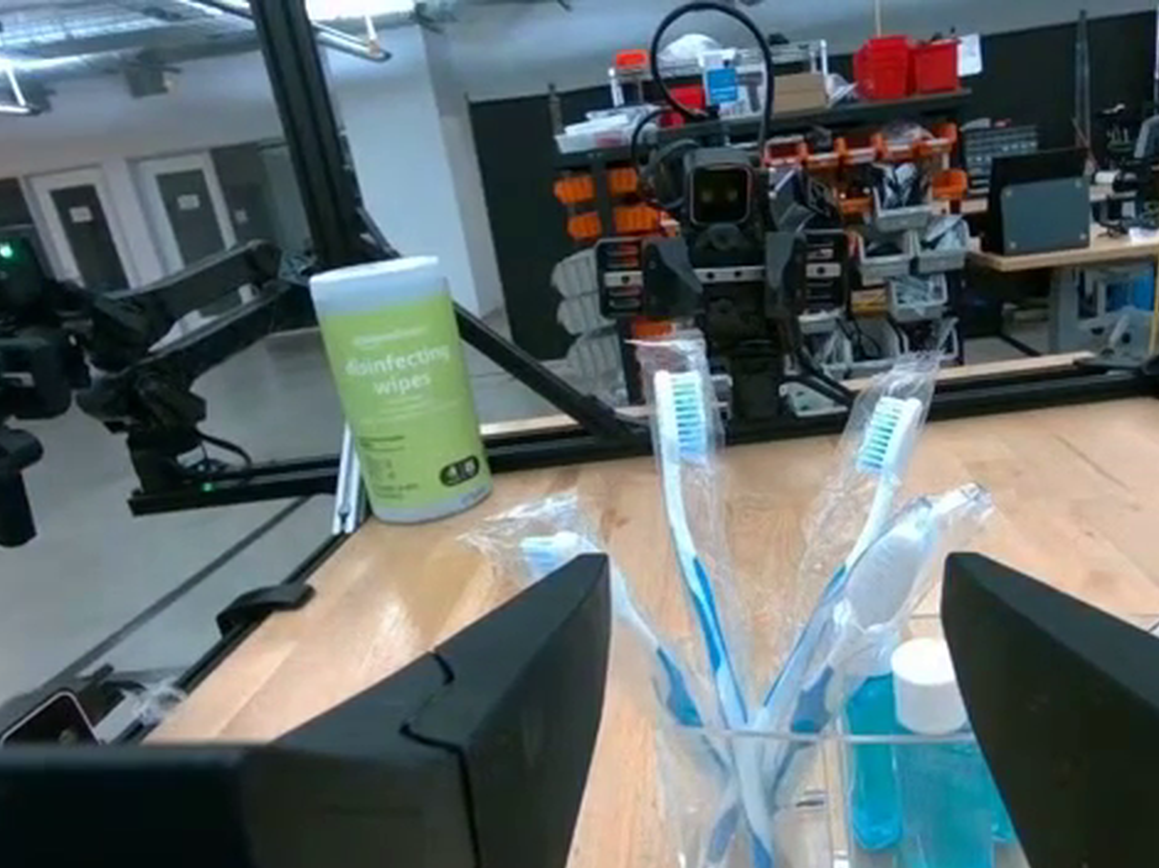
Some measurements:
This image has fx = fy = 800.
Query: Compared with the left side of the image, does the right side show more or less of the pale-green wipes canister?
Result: less
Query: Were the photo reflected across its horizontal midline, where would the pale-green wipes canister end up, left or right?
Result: left
